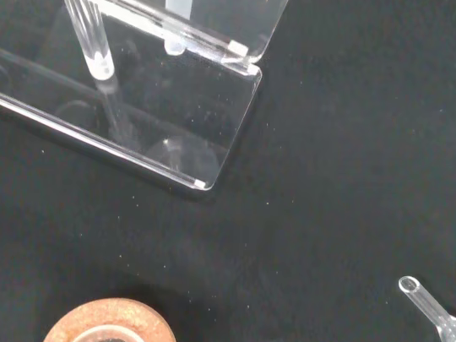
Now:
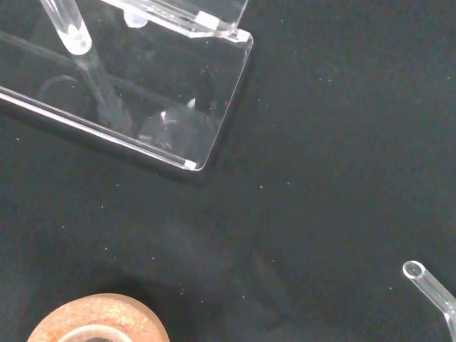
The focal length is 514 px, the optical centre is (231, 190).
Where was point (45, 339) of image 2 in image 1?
[62, 337]
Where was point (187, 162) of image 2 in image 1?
[196, 182]
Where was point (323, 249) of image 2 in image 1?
[323, 264]
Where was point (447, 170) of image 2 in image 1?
[438, 194]
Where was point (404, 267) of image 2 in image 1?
[400, 282]
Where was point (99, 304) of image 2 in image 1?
[114, 306]
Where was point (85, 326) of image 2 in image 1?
[101, 326]
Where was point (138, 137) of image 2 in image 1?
[151, 157]
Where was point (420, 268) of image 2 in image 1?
[414, 283]
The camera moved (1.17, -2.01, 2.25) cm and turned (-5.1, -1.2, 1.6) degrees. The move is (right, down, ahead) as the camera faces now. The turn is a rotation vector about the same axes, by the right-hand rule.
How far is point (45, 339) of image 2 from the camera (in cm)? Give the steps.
Match in image 1: (62, 337)
Lens distortion: small
With the camera's turn undone = (62, 337) rotated by (5.1, 1.2, -1.6) degrees = (81, 292)
Parallax in y = 292 − 339 = -47 px
Pixels from centre = 292 − 190 = 102 px
Depth = (focal length × move down − pixels from centre × move ahead) / parallax = (514 × (-2.01) − 102 × 2.25) / (-47) = (-1033.14 − 229.5) / (-47) = -1262.64 / (-47) = 26.9 cm
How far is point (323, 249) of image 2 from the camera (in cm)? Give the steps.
Match in image 1: (323, 264)
Lens distortion: small
With the camera's turn undone = (323, 264) rotated by (5.1, 1.2, -1.6) degrees = (335, 215)
Parallax in y = 215 − 249 = -34 px
Pixels from centre = 215 − 190 = 25 px
Depth = (focal length × move down − pixels from centre × move ahead) / parallax = (514 × (-2.01) − 25 × 2.25) / (-34) = (-1033.14 − 56.25) / (-34) = -1089.39 / (-34) = 32.0 cm
